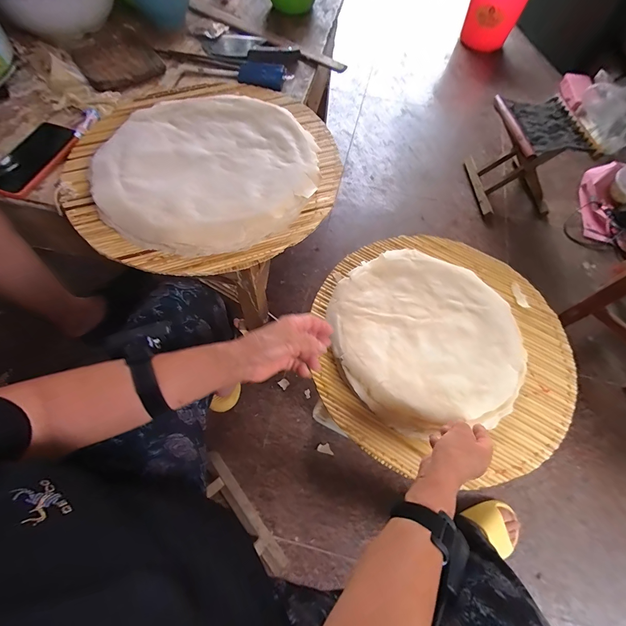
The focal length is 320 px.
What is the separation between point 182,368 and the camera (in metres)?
0.365

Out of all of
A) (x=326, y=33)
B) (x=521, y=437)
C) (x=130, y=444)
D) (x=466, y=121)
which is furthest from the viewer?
(x=466, y=121)

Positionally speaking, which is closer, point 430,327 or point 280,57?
point 430,327

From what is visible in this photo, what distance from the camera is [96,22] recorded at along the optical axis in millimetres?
853

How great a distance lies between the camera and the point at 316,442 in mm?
830

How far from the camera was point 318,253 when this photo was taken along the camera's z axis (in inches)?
46.22

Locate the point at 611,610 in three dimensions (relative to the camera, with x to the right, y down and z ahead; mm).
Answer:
(646, 644, 697)

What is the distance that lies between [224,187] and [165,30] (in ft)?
2.069

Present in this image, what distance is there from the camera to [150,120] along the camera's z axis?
592mm

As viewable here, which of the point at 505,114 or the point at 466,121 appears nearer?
the point at 505,114

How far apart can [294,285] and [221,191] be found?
1.922 ft

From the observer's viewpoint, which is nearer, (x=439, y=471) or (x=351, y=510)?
(x=439, y=471)

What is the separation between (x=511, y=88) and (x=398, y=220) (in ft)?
4.479

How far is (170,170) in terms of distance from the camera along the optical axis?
21.02 inches

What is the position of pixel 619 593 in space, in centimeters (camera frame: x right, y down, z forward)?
(67.4, 61.6, 70.7)

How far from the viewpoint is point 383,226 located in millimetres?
1225

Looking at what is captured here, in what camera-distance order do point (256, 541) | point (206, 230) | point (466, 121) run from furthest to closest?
point (466, 121)
point (256, 541)
point (206, 230)

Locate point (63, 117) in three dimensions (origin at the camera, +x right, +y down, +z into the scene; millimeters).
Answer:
(-514, -403, 661)

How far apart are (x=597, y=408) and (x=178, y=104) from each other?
4.208 feet

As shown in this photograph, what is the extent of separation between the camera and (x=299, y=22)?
2.873 ft

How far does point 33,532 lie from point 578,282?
142.8cm

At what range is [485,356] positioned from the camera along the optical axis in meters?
0.590

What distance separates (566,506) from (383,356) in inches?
25.96
